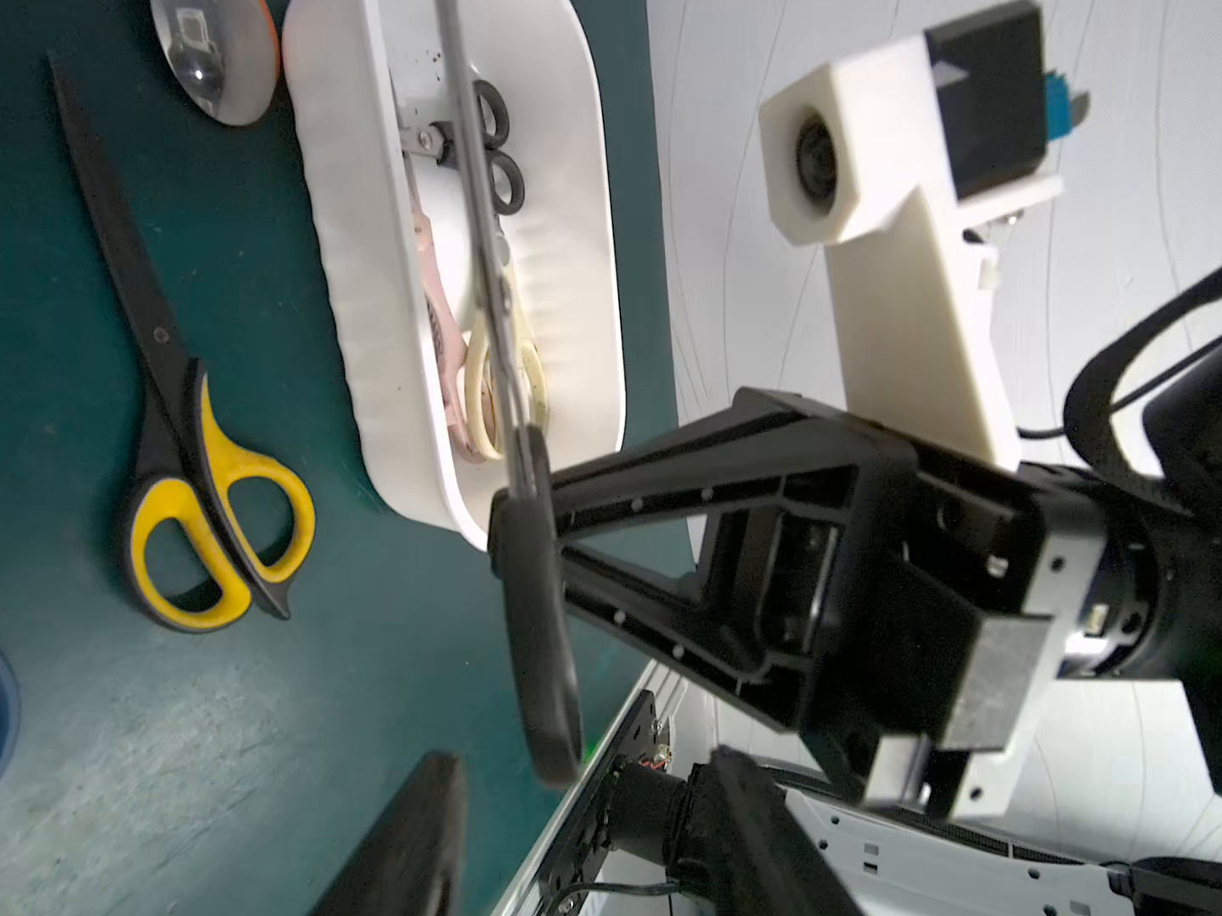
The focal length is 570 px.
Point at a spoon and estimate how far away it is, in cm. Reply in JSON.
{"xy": [216, 60], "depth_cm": 19.4}
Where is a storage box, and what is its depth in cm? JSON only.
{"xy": [345, 261], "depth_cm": 22.2}
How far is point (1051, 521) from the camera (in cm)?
10.2
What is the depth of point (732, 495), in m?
0.133
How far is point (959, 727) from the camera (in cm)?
11.0
